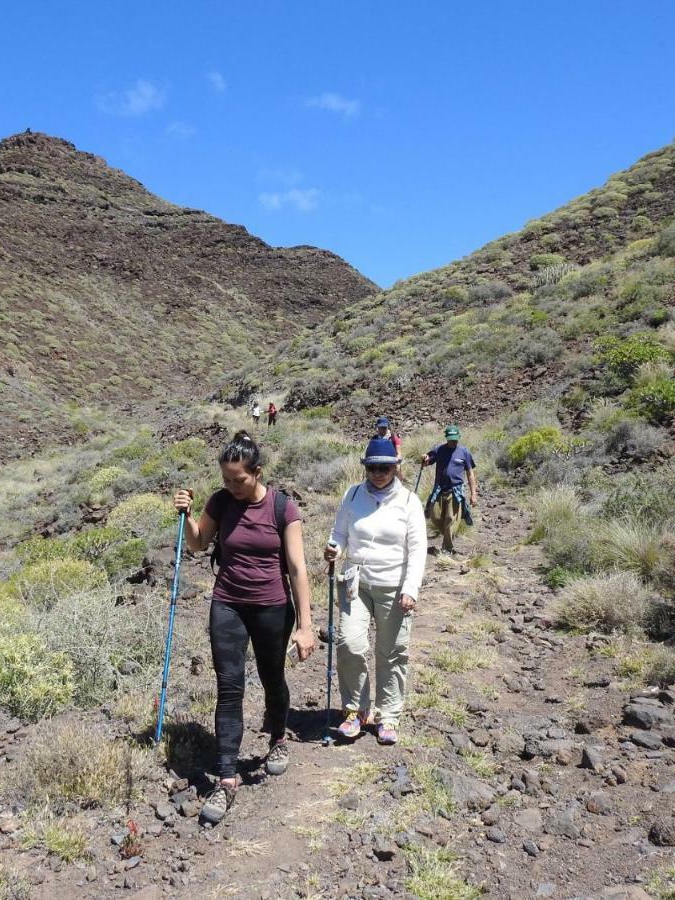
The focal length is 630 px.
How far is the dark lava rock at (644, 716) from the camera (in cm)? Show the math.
Edges: (622, 713), (672, 719)
Physical span ≈ 31.2 cm
Span in pixels = √((672 - 622)² + (719 - 713)²) = 50 px
Depth = focal length · physical span / span in pixels = 630 · 31.2 / 50 = 393.1 cm
